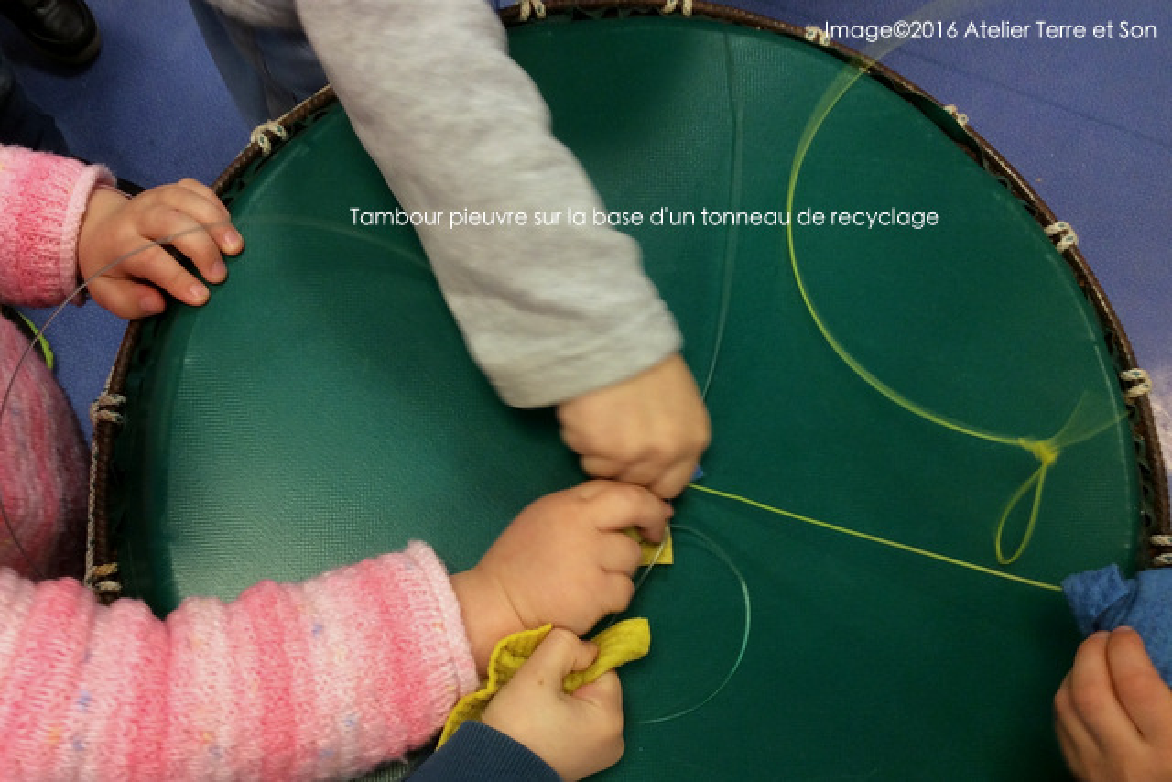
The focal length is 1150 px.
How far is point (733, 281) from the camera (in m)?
0.599
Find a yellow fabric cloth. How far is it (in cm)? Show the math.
Pixel: (524, 645)
Edges: (444, 726), (651, 630)
Size in the image = √((651 - 444)² + (726 - 630)²) = 228 px
Actual size ≈ 10.5 cm
Depth = focal length · actual size / size in the image = 1150 · 10.5 / 228 = 53.0 cm
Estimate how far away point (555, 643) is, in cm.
51.4
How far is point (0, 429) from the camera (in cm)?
54.8
